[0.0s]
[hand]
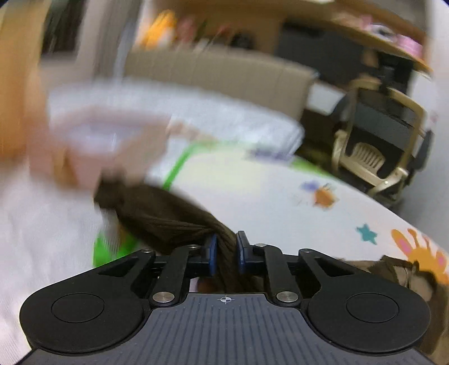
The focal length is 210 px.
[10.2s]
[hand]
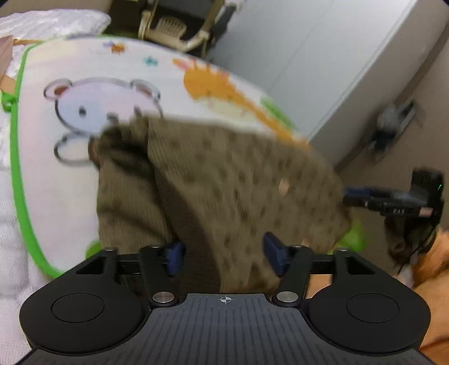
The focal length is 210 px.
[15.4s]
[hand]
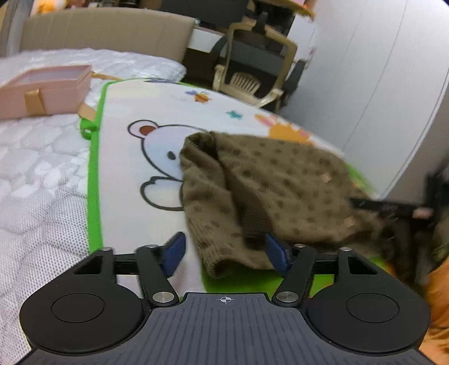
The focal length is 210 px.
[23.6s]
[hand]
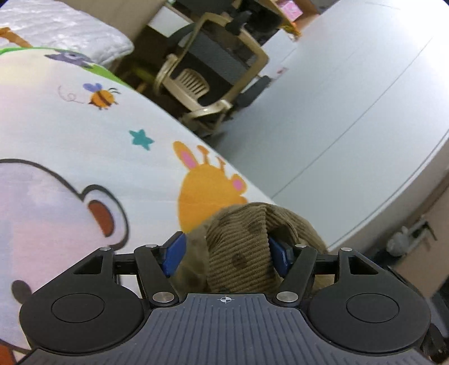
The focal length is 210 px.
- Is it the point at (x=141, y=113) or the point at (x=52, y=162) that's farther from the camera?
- The point at (x=141, y=113).
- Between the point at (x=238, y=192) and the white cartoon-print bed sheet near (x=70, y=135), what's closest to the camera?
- The white cartoon-print bed sheet near (x=70, y=135).
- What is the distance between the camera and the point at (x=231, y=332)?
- 4.8cm.
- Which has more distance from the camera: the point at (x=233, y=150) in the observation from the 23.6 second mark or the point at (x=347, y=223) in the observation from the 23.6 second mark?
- The point at (x=233, y=150) in the observation from the 23.6 second mark.
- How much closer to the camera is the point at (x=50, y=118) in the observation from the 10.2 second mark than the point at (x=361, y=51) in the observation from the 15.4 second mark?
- 66.3cm.
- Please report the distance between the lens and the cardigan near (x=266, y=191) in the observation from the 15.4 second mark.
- 22.6cm.
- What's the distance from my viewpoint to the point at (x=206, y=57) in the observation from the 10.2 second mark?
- 160.3cm.
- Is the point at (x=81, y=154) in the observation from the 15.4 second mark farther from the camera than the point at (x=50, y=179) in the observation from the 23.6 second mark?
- Yep.
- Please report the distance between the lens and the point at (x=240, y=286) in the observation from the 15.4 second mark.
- 16.7cm.
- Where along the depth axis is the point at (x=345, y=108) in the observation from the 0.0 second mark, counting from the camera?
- 102.5cm.
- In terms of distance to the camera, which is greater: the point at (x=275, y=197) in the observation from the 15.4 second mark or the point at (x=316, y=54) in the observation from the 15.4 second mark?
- The point at (x=316, y=54) in the observation from the 15.4 second mark.
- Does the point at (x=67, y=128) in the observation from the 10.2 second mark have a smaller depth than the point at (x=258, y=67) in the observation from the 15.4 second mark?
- Yep.
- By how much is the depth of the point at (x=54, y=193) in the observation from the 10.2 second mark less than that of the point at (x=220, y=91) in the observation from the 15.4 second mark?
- 115.2cm.
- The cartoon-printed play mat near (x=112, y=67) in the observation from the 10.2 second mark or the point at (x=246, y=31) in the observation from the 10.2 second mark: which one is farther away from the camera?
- The point at (x=246, y=31) in the observation from the 10.2 second mark.
